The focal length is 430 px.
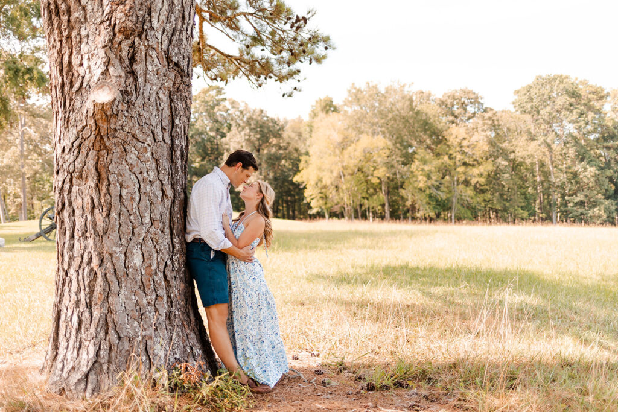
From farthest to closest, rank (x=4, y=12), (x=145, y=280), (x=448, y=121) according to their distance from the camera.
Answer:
(x=448, y=121)
(x=4, y=12)
(x=145, y=280)

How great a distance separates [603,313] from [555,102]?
129 feet

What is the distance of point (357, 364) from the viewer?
3850 mm

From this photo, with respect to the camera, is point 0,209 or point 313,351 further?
point 0,209

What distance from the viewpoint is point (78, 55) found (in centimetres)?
288

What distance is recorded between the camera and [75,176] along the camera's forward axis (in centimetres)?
288

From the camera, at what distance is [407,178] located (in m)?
39.2

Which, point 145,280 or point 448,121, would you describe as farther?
point 448,121

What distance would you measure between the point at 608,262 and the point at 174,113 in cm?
1064

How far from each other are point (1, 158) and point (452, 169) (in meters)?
36.9

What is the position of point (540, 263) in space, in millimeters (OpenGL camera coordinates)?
(5236, -1297, -9773)

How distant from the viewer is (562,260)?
403 inches

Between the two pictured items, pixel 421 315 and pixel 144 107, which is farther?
pixel 421 315

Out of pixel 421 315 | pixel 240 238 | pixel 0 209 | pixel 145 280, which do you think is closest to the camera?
pixel 145 280

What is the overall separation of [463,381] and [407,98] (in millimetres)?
38632

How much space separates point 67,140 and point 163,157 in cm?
63

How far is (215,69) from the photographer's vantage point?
26.5 ft

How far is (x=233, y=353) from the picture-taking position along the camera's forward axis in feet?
11.0

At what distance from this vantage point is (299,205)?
51.5 m

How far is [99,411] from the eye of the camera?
2.66 meters

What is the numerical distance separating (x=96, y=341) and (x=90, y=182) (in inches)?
41.2

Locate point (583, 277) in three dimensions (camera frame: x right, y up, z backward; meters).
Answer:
(5.24, -1.36, -8.26)

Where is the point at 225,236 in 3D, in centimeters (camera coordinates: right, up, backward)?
(-65, -23, -334)
